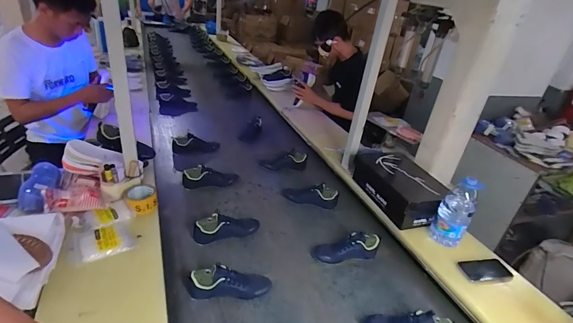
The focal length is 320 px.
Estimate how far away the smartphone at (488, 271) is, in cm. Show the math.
Edge pixels: (462, 272), (509, 270)
True size across the line of sight ~ 14.4 cm
Size in pixels = sqrt((509 - 462)**2 + (272 - 270)**2) = 47 px
Distance from the camera = focal length * true size / size in pixels = 320 * 14.4 / 47 = 98.0 cm
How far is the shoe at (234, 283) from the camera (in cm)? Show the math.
Edge pixels: (185, 282), (272, 282)
True size across the line of sight ~ 23.1 cm
Size in pixels = 272 - 185 = 87 px
Distance from the camera = focal length * true size / size in pixels = 320 * 23.1 / 87 = 85.0 cm
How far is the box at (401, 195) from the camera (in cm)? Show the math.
Edge pixels: (355, 155), (435, 216)
True size across the line of sight ~ 38.7 cm
Size in pixels = sqrt((435 - 355)**2 + (216 - 155)**2) = 101 px
Distance from the camera = focal length * true size / size in pixels = 320 * 38.7 / 101 = 122.6 cm
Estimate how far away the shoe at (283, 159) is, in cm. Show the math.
Edge pixels: (260, 160), (307, 159)
True size across the line of sight ~ 21.4 cm
Size in pixels = sqrt((307 - 260)**2 + (160 - 159)**2) = 47 px
Distance from the camera = focal length * true size / size in pixels = 320 * 21.4 / 47 = 145.7 cm
